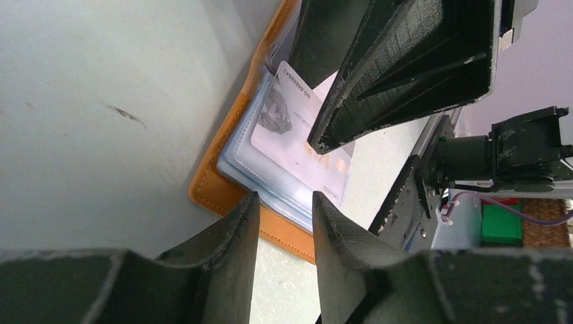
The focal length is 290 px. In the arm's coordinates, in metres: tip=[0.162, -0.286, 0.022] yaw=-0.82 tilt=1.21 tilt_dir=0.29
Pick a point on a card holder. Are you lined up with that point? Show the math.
Card holder: pixel (215, 192)
Spot straight below the gripper: (272, 197)
Gap right in the image ~ -0.031 m
Gap up in the image ~ 0.002 m
Image right, in the arm's axes = (cos(yaw), sin(yaw)) = (cos(-0.82), sin(-0.82)) = (0.682, -0.731)
Image up, in the arm's axes = (-sin(yaw), cos(yaw)) = (0.731, 0.682)
Move = gap right * image right + gap up * image up = -0.031 * (0.682, -0.731) + 0.002 * (0.731, 0.682) = (-0.020, 0.024) m
Target = tip + move = (0.162, -0.286) + (-0.020, 0.024) = (0.142, -0.262) m
Length of the move = sqrt((-0.020)**2 + 0.024**2) = 0.031 m
Lined up (within 0.02 m)? 0.031 >= 0.02, so no
